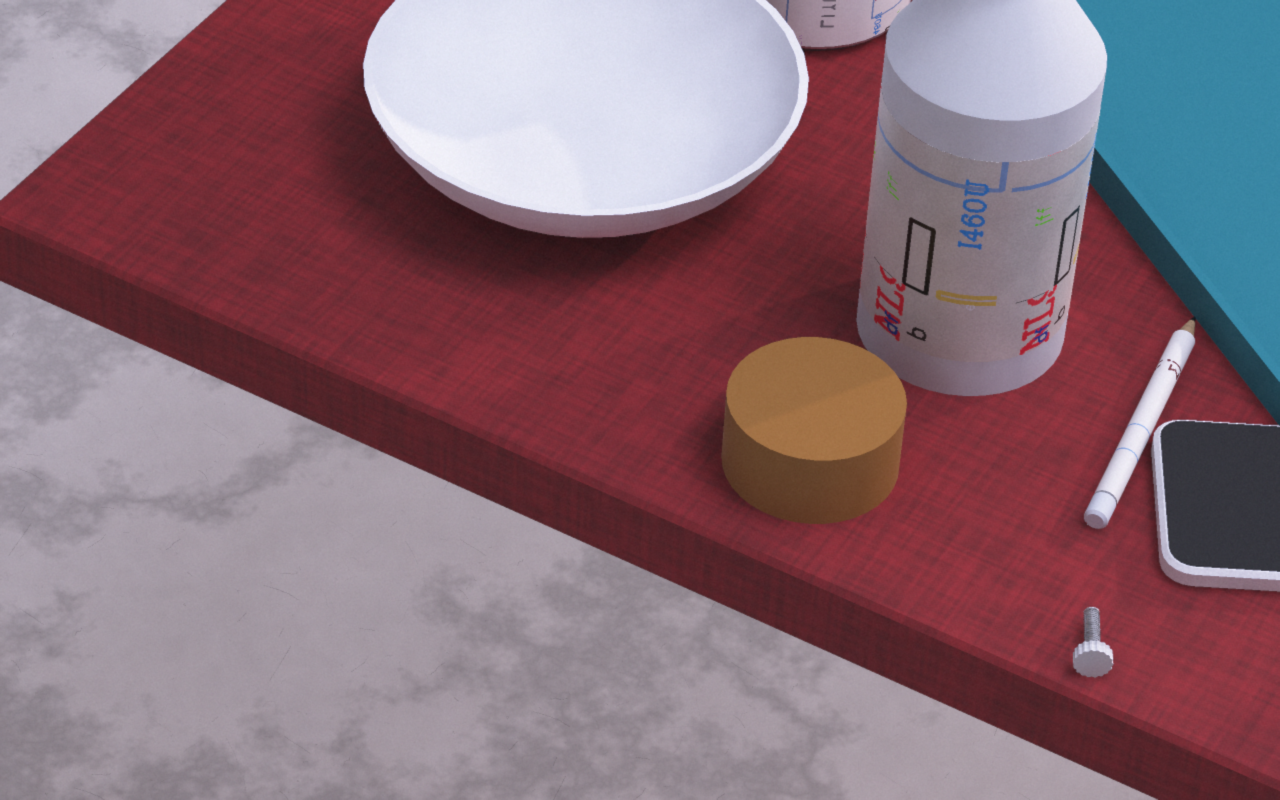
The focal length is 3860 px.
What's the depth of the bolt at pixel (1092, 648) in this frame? Roughly 1.16 meters
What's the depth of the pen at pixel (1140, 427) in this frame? Roughly 1.23 meters
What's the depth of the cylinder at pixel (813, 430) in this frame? Roughly 1.20 meters
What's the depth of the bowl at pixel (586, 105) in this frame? Roughly 1.35 meters
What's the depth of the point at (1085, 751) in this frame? Roughly 1.17 meters
